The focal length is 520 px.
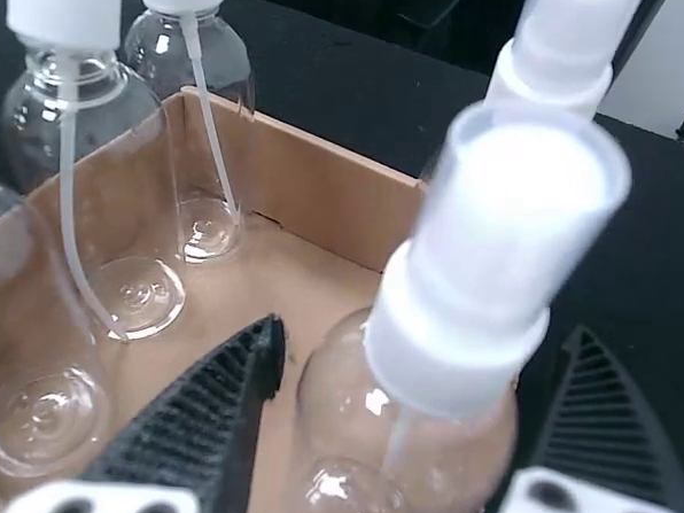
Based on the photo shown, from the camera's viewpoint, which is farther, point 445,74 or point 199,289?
point 445,74

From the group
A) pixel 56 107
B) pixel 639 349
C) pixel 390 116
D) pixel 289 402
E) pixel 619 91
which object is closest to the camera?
pixel 56 107

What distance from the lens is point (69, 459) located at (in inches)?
6.31

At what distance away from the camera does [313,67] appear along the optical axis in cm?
29.9

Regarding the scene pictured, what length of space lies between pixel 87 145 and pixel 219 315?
0.280 ft

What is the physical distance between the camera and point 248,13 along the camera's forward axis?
0.322 m

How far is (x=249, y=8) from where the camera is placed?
32.5 centimetres

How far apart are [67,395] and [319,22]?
26.0 cm

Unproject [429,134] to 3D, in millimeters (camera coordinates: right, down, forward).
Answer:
(48, -66, 284)

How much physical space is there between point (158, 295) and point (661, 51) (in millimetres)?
1468

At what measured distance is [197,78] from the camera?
6.00 inches

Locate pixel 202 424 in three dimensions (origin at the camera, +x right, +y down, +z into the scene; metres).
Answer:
(-0.025, 0.030, 0.092)

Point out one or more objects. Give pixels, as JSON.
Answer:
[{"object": "clear bottles", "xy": [87, 138]}, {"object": "spray-topped bottle", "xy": [432, 419]}]

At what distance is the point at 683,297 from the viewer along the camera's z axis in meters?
0.245

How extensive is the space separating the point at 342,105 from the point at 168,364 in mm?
170

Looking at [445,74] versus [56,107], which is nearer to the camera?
[56,107]

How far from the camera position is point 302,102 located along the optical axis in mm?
280

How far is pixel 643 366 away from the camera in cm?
21.9
